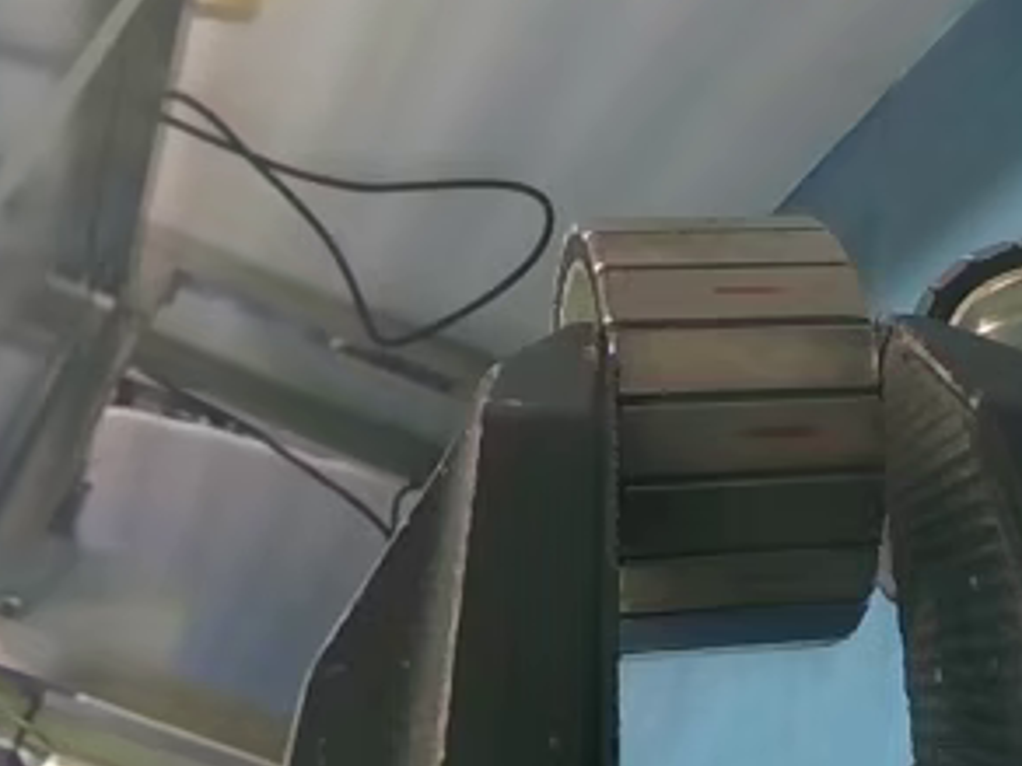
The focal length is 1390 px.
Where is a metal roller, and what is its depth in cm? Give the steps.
Location: (740, 344)
Endpoints: (710, 220), (730, 643)
Size in the image = sqrt((730 - 710)^2 + (643 - 220)^2) = 423 px
Real size: about 3.4 cm
Depth = focal length * real size / size in the image = 1390 * 3.4 / 423 = 11.2 cm
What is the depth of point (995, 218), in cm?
63.7
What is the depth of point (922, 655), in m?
0.090
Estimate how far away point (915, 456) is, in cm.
9.3
